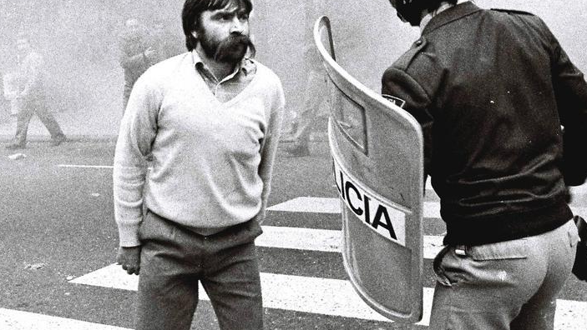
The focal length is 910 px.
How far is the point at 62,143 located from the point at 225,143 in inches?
383

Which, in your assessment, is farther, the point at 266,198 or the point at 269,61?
the point at 269,61

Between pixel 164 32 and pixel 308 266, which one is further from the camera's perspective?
pixel 164 32

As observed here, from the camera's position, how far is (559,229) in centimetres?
200

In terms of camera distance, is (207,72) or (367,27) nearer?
(207,72)

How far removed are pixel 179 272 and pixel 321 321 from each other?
64.8 inches

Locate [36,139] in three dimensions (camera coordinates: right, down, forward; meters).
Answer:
(-3.63, -0.36, 12.63)

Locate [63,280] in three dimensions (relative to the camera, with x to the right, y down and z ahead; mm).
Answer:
(-1247, 626, 4843)

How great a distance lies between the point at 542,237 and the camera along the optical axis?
1.95 meters

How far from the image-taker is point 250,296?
8.45 ft

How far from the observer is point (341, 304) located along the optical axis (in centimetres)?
426

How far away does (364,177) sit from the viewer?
77.0 inches

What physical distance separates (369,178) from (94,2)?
12.7 meters

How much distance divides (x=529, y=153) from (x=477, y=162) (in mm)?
123

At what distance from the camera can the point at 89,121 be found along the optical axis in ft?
46.4

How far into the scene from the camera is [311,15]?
10406mm

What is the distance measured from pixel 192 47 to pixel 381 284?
2.93 feet

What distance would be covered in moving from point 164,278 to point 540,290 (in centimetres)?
101

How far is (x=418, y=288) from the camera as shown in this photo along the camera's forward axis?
1896 millimetres

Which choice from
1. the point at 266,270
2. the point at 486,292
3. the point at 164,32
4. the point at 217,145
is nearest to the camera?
the point at 486,292

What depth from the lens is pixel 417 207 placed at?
1.82m

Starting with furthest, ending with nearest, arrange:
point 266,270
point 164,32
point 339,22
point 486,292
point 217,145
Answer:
point 164,32, point 339,22, point 266,270, point 217,145, point 486,292

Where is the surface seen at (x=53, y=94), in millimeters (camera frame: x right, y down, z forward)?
(-4156, -1226, 15549)
